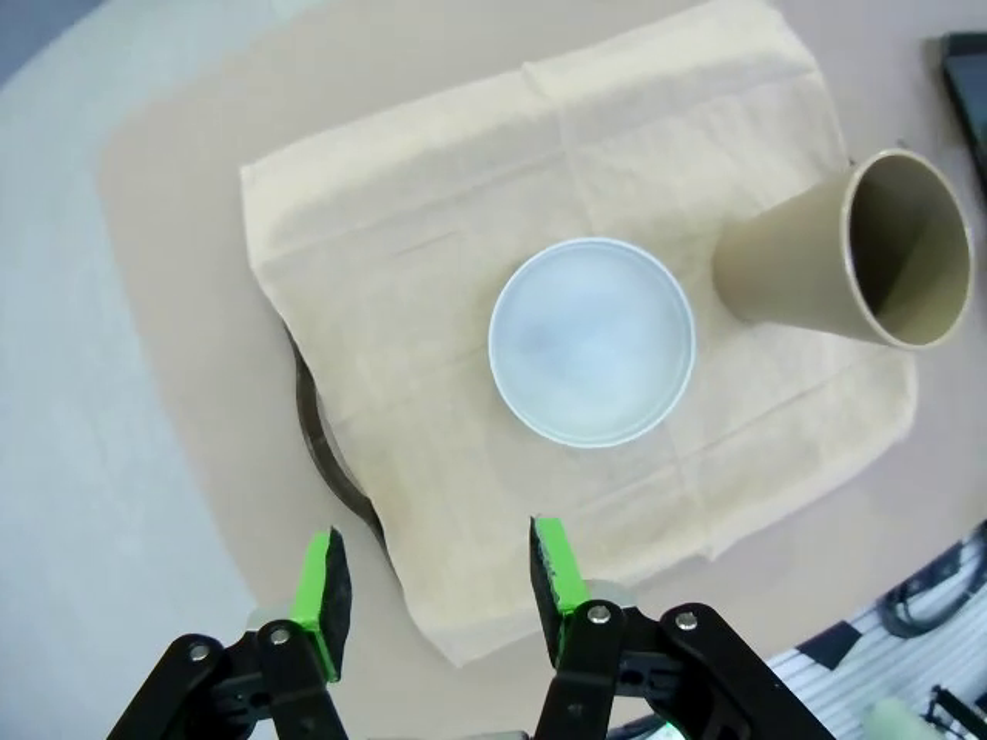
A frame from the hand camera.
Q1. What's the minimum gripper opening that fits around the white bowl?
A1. 12.1 cm

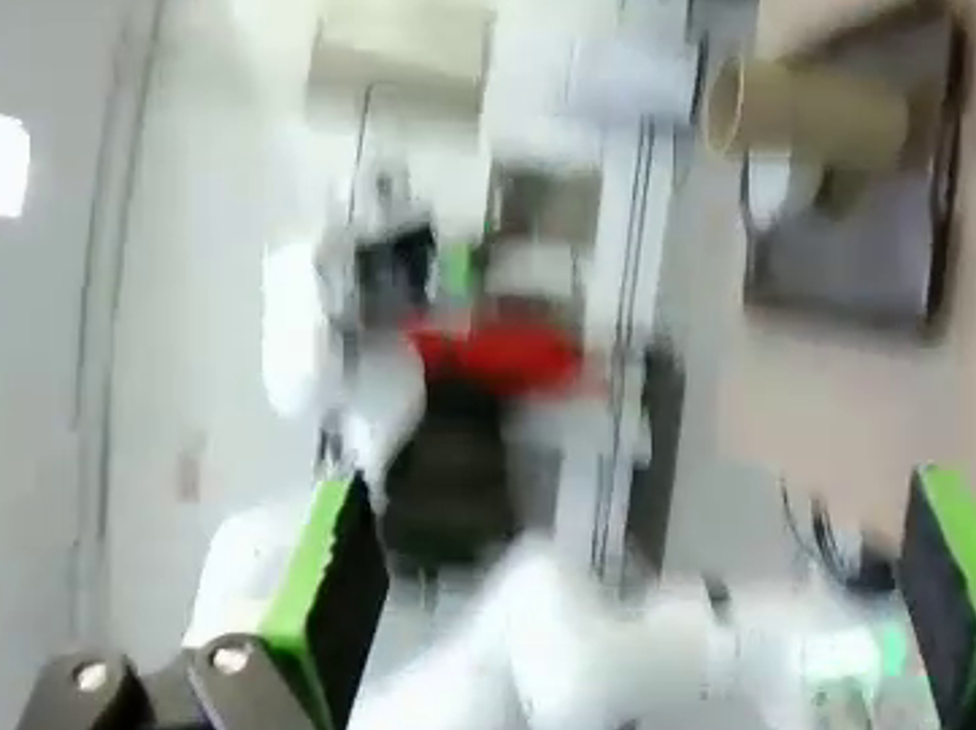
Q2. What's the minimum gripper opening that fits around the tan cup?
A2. 7.3 cm

